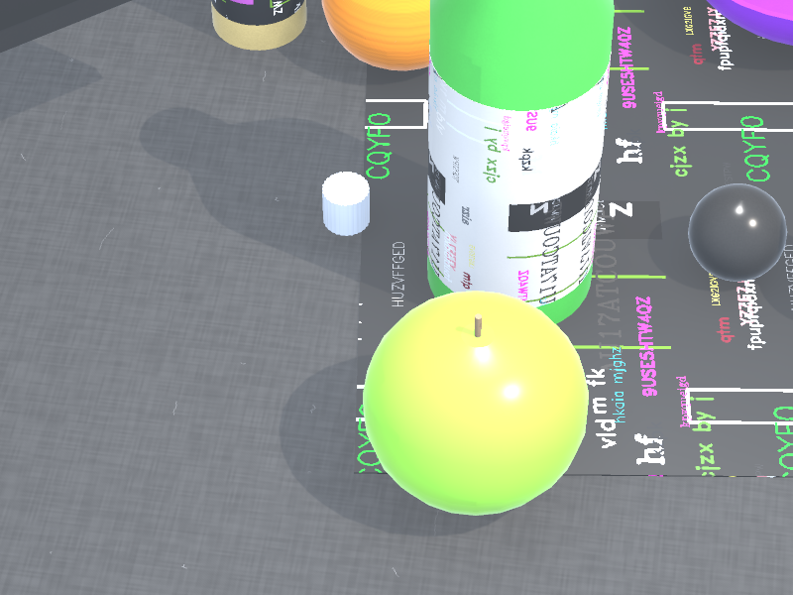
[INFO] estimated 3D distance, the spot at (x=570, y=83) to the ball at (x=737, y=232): 12.5 cm.
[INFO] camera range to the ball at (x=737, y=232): 96.6 cm.
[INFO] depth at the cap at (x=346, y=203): 99.9 cm.
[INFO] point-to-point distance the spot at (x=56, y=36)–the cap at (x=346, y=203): 18.2 cm.
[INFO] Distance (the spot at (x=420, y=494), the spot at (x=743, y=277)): 17.8 cm.
